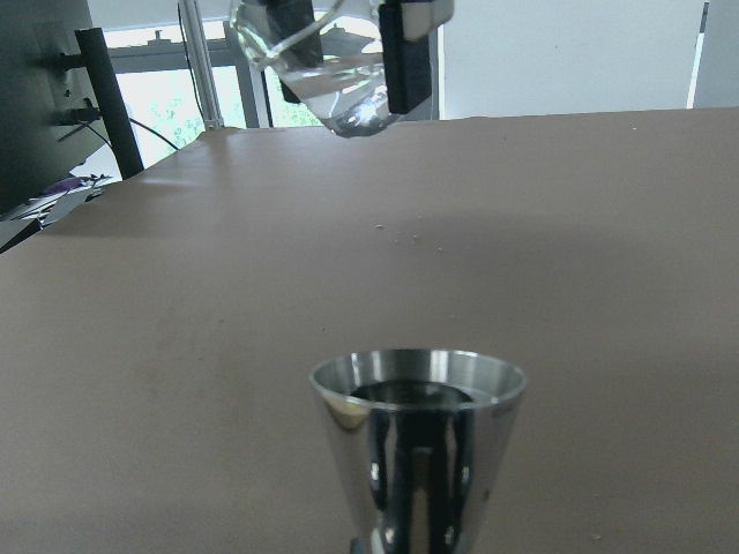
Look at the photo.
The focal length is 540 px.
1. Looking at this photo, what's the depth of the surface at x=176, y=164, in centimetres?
about 97.4 centimetres
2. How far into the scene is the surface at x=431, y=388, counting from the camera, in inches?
about 5.3 inches
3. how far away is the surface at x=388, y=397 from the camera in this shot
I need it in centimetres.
about 13.1 centimetres
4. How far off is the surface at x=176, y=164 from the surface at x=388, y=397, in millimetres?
about 945 millimetres
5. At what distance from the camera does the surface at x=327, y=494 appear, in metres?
about 0.299 metres
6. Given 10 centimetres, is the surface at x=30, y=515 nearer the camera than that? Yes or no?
no
